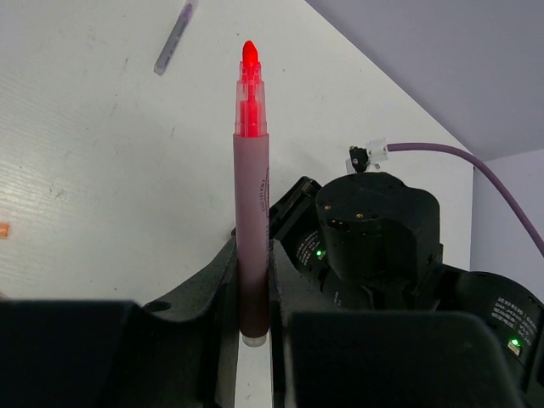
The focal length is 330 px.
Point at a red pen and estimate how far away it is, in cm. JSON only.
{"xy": [250, 144], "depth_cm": 9.5}
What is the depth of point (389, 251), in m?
0.196
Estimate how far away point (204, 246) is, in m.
0.388
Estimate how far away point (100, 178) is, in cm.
33.1
